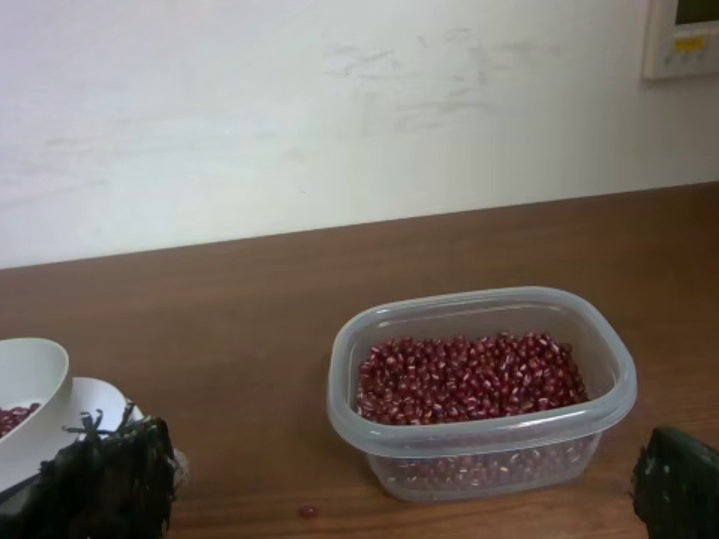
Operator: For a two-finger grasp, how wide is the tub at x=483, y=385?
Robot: My estimate is 15.5cm.
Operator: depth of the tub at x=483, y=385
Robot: That's 29.6cm.
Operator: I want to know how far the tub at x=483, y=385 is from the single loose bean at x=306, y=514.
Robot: Best guess: 12.6cm.
